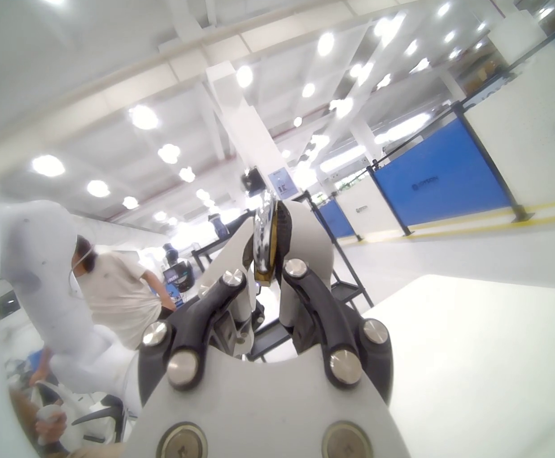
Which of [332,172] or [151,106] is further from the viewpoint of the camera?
[332,172]

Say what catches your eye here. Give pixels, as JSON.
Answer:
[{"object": "chrome shackle", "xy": [263, 215]}, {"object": "brass padlock", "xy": [261, 267]}]

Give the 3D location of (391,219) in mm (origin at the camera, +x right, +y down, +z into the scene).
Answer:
(1803, -160, 3422)

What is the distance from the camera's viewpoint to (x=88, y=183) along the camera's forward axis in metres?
3.923

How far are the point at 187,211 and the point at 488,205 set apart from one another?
20.960ft

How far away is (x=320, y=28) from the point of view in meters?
3.175

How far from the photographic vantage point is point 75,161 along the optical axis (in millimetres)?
3352

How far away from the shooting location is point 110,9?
2094 millimetres

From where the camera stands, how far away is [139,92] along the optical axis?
9.232 ft

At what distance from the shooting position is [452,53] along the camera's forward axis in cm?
507.5

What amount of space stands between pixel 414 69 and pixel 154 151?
21.710ft

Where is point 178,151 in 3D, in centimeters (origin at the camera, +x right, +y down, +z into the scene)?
(-212.9, -167.6, 450.3)

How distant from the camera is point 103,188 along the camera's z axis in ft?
13.980

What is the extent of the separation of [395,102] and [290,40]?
445.1cm

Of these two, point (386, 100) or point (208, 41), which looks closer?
point (208, 41)

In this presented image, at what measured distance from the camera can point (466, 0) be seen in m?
3.666

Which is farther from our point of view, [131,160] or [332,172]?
[332,172]

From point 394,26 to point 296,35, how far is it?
2109 mm
